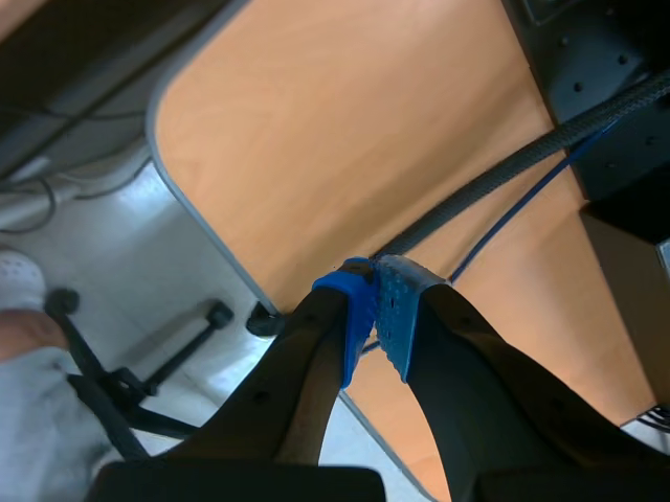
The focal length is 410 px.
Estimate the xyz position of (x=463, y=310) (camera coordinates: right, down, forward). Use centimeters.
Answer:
(2.9, 1.2, 9.4)

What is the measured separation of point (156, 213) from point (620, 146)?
3.252 ft

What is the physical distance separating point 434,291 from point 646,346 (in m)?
0.311

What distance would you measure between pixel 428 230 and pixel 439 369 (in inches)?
7.46

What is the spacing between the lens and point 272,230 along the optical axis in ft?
0.969

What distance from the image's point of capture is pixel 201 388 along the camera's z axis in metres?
1.218

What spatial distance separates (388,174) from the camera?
0.284 metres

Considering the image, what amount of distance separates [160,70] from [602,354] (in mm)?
576

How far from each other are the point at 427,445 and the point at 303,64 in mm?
333

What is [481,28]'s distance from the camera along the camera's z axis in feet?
0.835

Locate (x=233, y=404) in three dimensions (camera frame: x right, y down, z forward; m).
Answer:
(-0.017, 0.024, 0.067)

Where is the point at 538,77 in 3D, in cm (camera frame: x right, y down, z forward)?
(12.8, -11.6, 26.1)

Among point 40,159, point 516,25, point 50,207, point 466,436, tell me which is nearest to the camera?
point 466,436

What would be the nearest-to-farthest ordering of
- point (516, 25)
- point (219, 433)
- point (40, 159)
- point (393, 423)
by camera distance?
point (219, 433)
point (516, 25)
point (393, 423)
point (40, 159)

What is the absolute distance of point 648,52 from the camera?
0.257 metres

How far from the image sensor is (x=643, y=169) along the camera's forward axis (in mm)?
283

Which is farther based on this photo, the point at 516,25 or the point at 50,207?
the point at 50,207

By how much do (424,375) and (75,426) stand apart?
0.684 m

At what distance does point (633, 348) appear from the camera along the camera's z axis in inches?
13.50

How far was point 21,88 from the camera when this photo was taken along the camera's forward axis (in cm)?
37.4

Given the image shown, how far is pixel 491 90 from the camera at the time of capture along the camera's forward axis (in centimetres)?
26.7

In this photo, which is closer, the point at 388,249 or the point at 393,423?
the point at 388,249
